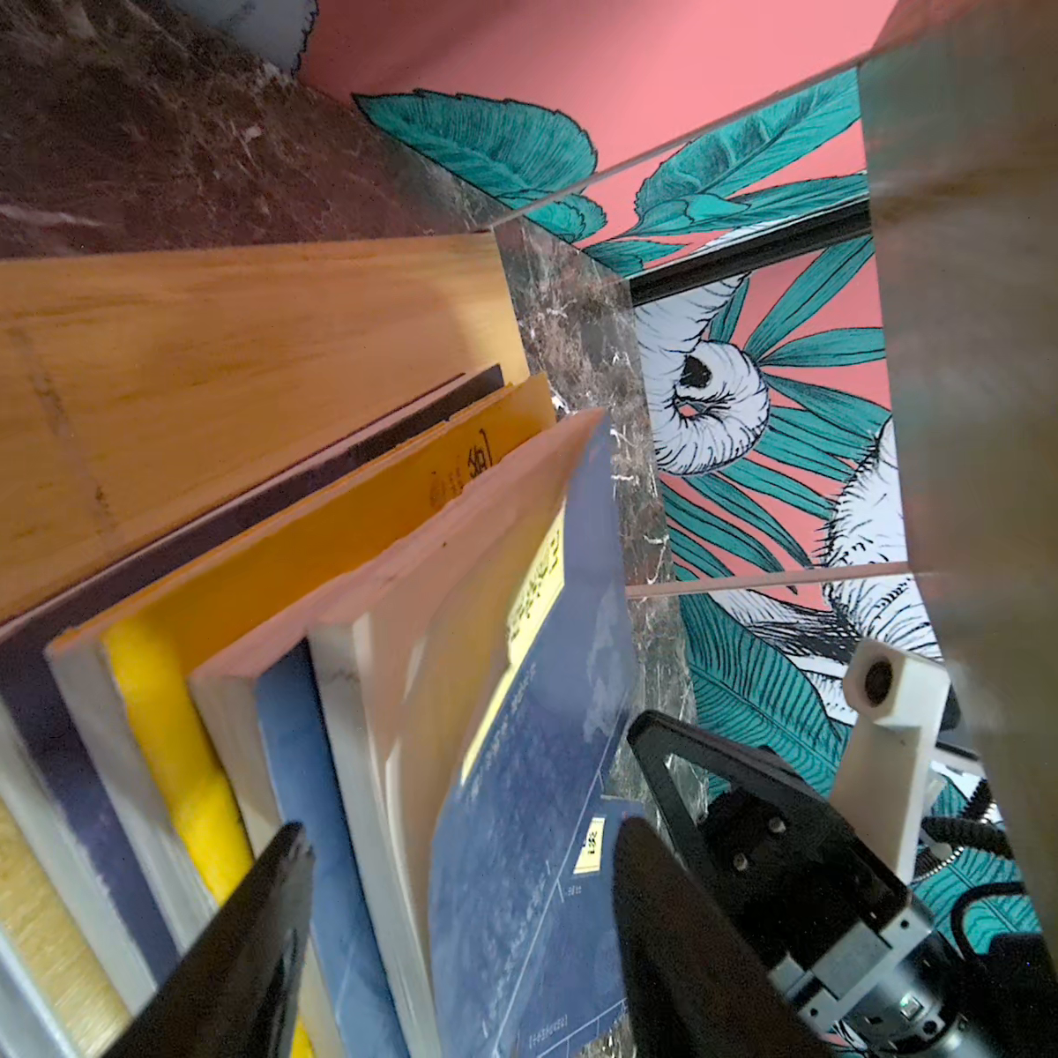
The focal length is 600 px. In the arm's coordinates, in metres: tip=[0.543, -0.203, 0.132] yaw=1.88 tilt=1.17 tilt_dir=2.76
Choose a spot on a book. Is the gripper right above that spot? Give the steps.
Book: pixel (137, 920)
Where the gripper would land: (347, 841)
Gap right in the image ≈ -0.014 m
Gap up in the image ≈ -0.013 m
Image right, in the arm's axes = (cos(yaw), sin(yaw)) = (cos(1.88), sin(1.88)) = (-0.304, 0.953)
Image up, in the arm's axes = (-sin(yaw), cos(yaw)) = (-0.953, -0.304)
Move = gap right × image right + gap up × image up = -0.014 × (-0.304, 0.953) + (-0.013) × (-0.953, -0.304) = (0.017, -0.009) m
Goal = tip + move = (0.543, -0.203) + (0.017, -0.009) = (0.560, -0.212) m
Length of the move = √(0.017² + (-0.009)²) = 0.019 m
Lined up (within 0.02 m)? 0.019 < 0.02, so yes
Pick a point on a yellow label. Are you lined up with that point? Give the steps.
Yellow label: pixel (538, 592)
Where the gripper would land: (347, 841)
Gap right in the image ≈ 0.070 m
Gap up in the image ≈ 0.052 m
Image right, in the arm's axes = (cos(yaw), sin(yaw)) = (cos(1.88), sin(1.88)) = (-0.304, 0.953)
Image up, in the arm's axes = (-sin(yaw), cos(yaw)) = (-0.953, -0.304)
Move = gap right × image right + gap up × image up = 0.070 × (-0.304, 0.953) + 0.052 × (-0.953, -0.304) = (-0.071, 0.051) m
Goal = tip + move = (0.543, -0.203) + (-0.071, 0.051) = (0.472, -0.152) m
Length of the move = √((-0.071)² + 0.051²) = 0.087 m
Lined up (within 0.02 m)? 0.087 ≥ 0.02, so no
